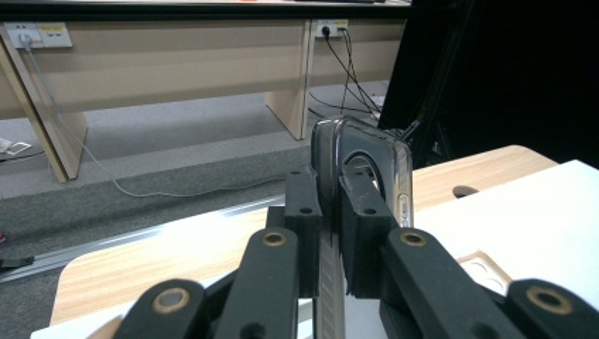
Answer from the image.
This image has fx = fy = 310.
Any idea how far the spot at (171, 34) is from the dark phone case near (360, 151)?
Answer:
142.8cm
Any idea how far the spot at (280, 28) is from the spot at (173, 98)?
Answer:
61.0cm
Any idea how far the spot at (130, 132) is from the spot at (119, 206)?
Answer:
67.9cm
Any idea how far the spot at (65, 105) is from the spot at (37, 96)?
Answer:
9.9cm
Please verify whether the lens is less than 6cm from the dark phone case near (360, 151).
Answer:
Nope
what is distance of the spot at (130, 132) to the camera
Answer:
185.4cm
